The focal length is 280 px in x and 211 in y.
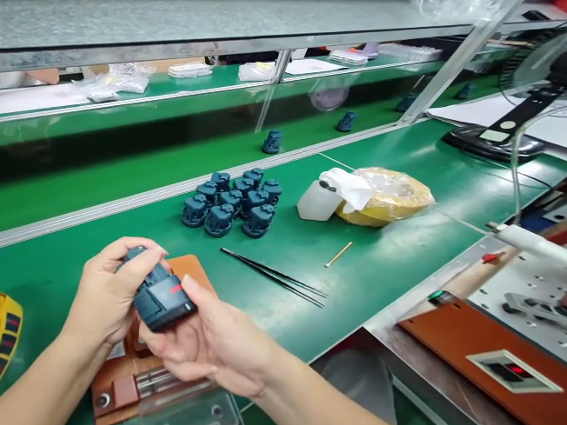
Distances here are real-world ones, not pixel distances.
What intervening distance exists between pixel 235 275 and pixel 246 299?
0.046m

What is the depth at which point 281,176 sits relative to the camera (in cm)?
69.8

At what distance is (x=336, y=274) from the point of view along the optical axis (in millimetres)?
543

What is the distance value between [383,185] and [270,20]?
45.7 cm

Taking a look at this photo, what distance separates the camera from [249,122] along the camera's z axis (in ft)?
6.742

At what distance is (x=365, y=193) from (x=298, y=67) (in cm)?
134.2

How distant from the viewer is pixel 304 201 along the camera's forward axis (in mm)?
595

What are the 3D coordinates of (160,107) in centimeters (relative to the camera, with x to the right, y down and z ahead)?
(-54.8, -65.4, 113.3)

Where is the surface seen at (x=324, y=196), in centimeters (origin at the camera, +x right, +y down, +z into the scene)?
(6.9, -4.1, 57.1)

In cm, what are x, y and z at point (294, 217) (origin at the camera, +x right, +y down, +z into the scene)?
(1.7, 1.2, 62.2)

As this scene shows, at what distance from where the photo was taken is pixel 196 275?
17.01 inches

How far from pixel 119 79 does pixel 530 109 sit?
1308 mm

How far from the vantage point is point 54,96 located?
2.669 ft

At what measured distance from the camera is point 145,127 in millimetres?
1178

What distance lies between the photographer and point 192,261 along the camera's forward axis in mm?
449

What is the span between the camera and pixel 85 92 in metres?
0.817
